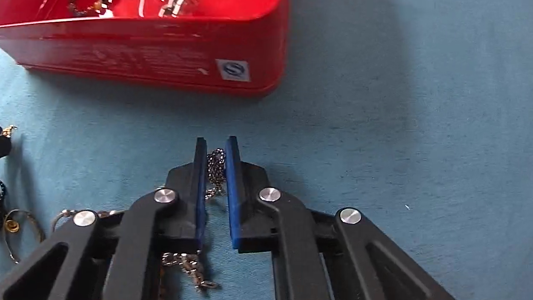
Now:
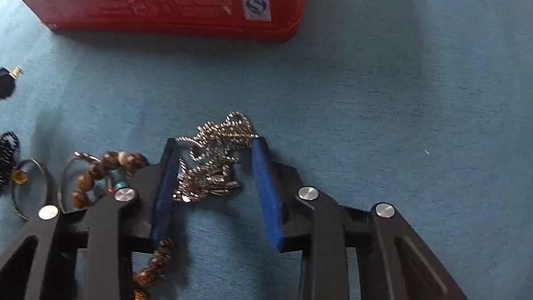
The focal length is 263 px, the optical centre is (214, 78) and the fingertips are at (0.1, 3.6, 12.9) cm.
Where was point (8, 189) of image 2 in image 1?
[2, 236]
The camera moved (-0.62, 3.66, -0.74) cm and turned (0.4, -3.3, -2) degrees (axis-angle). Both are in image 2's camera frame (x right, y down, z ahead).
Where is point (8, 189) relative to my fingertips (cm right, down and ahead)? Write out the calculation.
In image 1: (2, 236)
Lens distortion: too large to triangulate
Depth by eye ≈ 15.2 cm
Right of the camera ≈ -17.1 cm
Down from the camera ≈ 9.2 cm
Offset = (right, down, depth) − fingertips = (-17.1, 9.2, 15.2) − (0.1, 3.6, 12.9) = (-17.2, 5.6, 2.3) cm
Is that point where the fingertips would close? no
